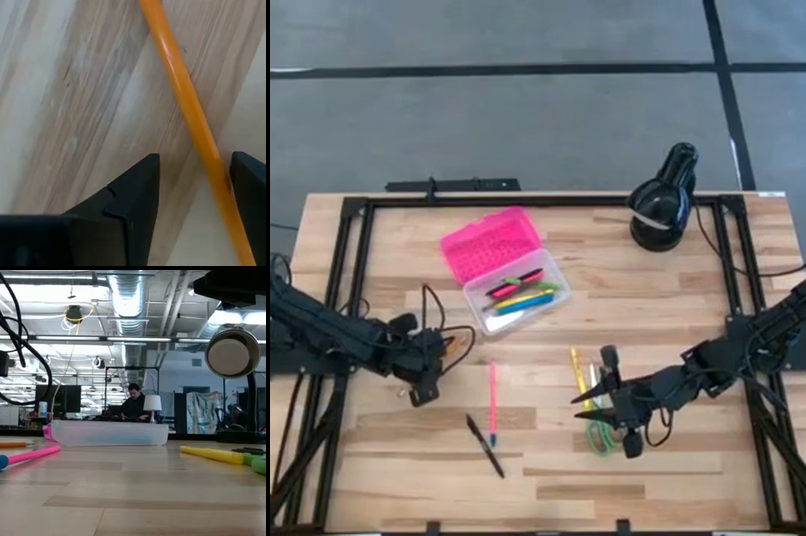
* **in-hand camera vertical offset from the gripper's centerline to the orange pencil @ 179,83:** up 3.3cm
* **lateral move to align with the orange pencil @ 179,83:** left 0.8cm
